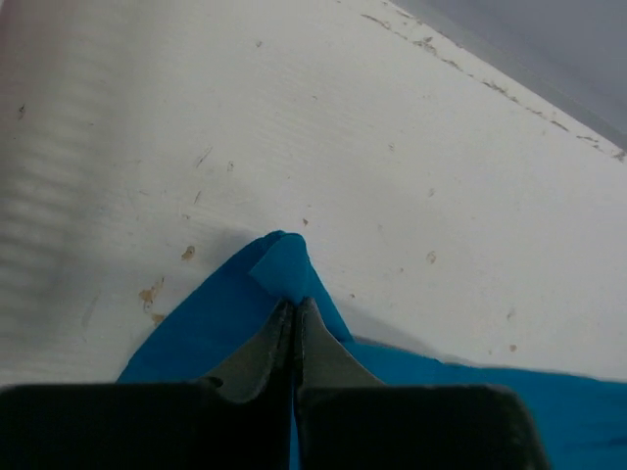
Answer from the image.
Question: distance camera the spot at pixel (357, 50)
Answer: About 0.250 meters.

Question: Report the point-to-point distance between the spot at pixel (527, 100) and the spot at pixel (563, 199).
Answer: About 0.090 meters.

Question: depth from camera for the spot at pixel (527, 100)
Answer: About 0.309 meters.

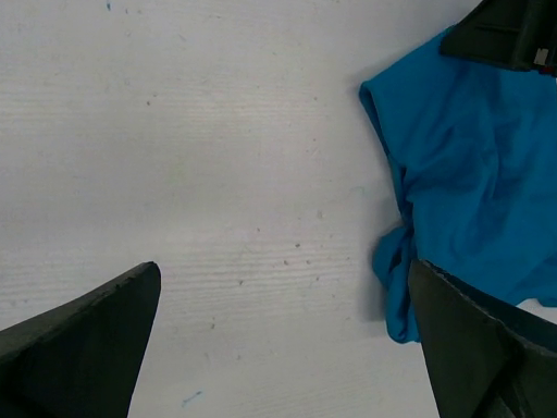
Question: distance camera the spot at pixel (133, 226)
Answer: About 0.287 meters.

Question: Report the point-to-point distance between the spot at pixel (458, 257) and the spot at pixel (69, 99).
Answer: About 0.301 meters.

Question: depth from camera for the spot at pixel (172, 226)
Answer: About 0.294 meters.

